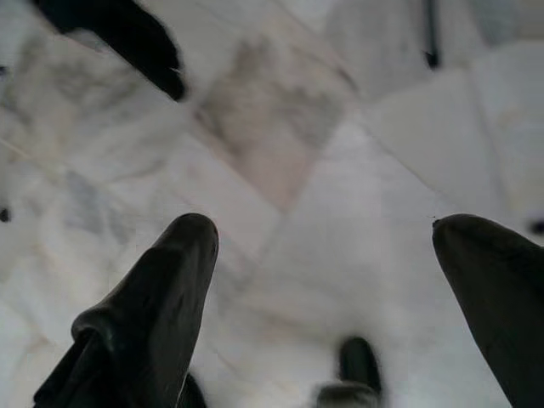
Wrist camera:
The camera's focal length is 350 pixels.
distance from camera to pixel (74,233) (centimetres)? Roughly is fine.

82

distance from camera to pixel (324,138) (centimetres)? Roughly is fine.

69

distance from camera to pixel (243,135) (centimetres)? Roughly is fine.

76

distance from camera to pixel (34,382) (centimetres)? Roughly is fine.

77

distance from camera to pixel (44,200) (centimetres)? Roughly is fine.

86

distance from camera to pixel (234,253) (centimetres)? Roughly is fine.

69

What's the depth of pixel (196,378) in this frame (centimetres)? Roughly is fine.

66

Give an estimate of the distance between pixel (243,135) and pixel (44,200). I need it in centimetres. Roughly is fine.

54

